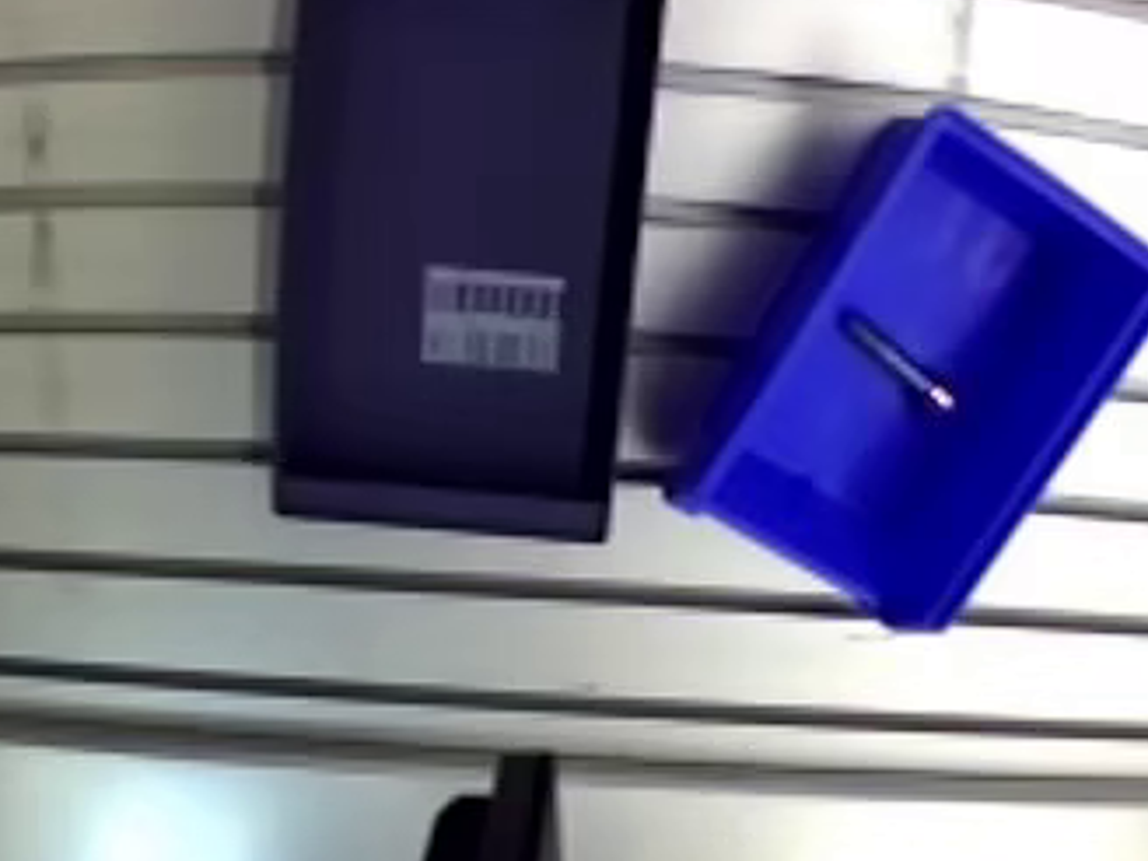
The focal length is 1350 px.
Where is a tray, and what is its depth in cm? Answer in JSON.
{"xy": [463, 166], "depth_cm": 45.8}
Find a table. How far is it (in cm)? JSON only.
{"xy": [575, 635], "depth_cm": 53.8}
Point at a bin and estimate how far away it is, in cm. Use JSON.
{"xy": [806, 547], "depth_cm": 48.6}
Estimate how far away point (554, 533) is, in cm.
48.8
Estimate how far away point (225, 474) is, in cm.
50.8
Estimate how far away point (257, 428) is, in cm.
50.1
